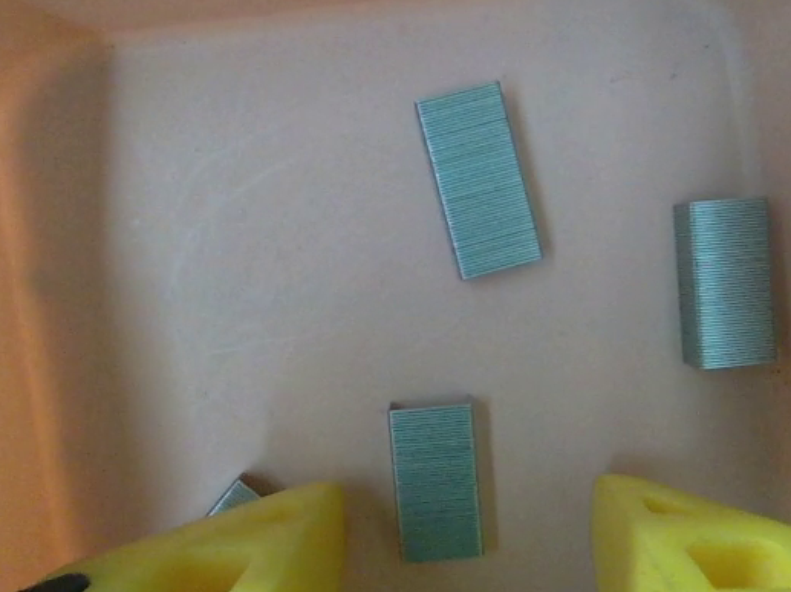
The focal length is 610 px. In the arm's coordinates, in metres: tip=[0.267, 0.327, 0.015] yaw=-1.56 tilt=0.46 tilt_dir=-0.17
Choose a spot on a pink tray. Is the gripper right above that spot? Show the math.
Pink tray: at (268, 219)
Going straight down, the gripper lands at: (462, 503)
Gap right in the image: about -0.030 m
Gap up in the image: about 0.045 m
Image right, in the arm's axes = (cos(yaw), sin(yaw)) = (cos(-1.56), sin(-1.56)) = (0.011, -1.000)
Image up, in the arm's axes = (-sin(yaw), cos(yaw)) = (1.000, 0.011)
Move = gap right * image right + gap up * image up = -0.030 * (0.011, -1.000) + 0.045 * (1.000, 0.011) = (0.045, 0.030) m
Goal = tip + move = (0.267, 0.327) + (0.045, 0.030) = (0.312, 0.357) m
Length of the move = sqrt(0.045^2 + 0.030^2) = 0.054 m
Lined up (within 0.02 m)? 0.054 >= 0.02, so no
